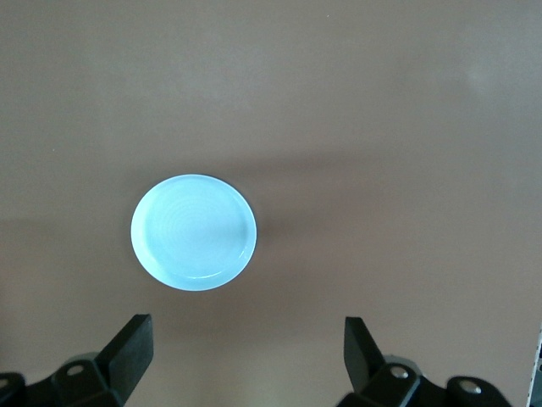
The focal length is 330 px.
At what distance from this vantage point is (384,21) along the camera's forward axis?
18.52 inches

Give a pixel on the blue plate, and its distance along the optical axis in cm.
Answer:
(192, 231), 50.7 cm

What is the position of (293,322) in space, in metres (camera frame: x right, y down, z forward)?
(0.036, 0.206, 0.573)

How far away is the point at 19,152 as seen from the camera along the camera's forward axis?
0.450 metres

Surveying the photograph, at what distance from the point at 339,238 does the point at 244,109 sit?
0.840 ft

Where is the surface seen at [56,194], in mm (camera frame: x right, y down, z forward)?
(-314, -15, 470)

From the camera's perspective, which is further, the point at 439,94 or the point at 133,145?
the point at 439,94

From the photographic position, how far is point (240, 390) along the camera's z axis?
0.594 meters

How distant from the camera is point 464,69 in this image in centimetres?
50.3

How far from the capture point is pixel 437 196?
550 millimetres

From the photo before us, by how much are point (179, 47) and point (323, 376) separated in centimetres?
60.3

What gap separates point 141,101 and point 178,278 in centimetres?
27.1

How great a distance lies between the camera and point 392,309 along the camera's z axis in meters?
0.594

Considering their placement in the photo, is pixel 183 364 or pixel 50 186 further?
pixel 183 364

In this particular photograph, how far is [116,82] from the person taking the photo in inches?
17.51

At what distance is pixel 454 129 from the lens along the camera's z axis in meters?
0.524

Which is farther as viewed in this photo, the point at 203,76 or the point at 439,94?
the point at 439,94

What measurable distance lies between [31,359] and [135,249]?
10.44 inches
